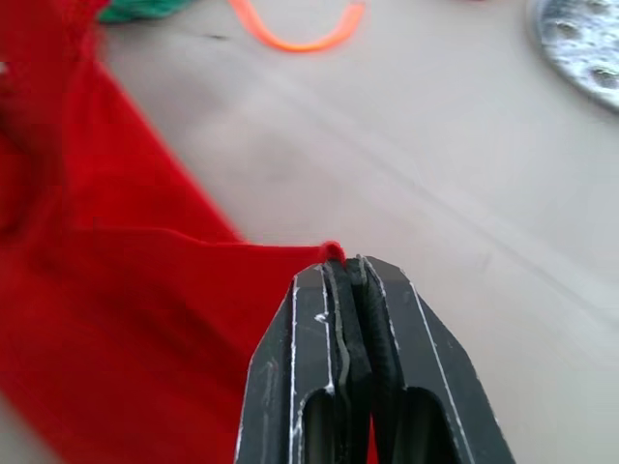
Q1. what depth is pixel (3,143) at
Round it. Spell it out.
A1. Twenty-two centimetres

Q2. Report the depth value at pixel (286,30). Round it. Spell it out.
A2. Thirty-three centimetres

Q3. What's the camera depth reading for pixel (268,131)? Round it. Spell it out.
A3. Twenty-eight centimetres

